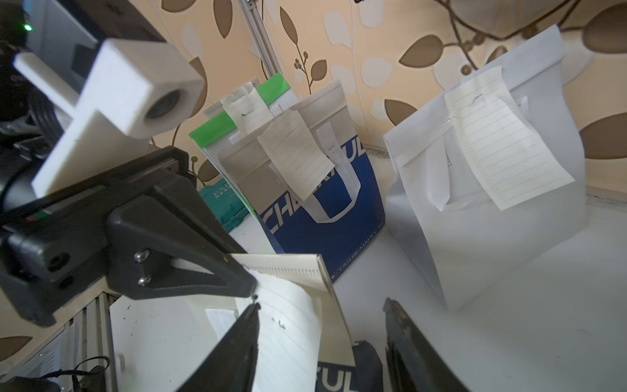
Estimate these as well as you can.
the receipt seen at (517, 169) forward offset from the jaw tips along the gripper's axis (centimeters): 16
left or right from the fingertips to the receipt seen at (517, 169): right
